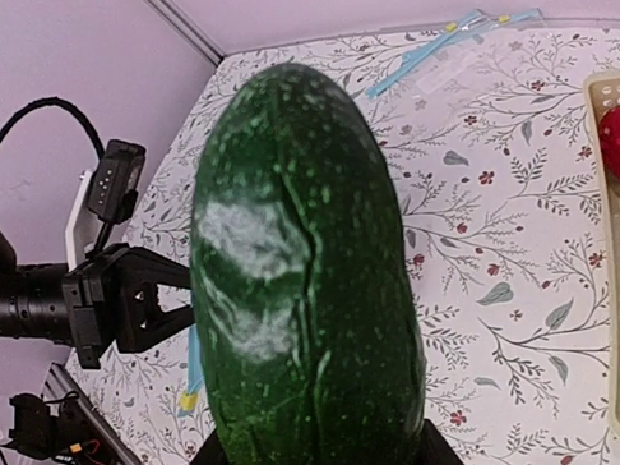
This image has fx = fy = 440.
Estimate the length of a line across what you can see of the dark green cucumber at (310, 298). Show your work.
Real size ≈ 3.5 cm
Edge pixels: (197, 315), (409, 284)
Size in pixels = √((409 - 197)² + (315 - 284)²) = 214 px
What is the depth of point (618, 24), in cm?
40.5
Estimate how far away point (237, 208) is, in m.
0.062
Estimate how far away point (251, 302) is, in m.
0.062
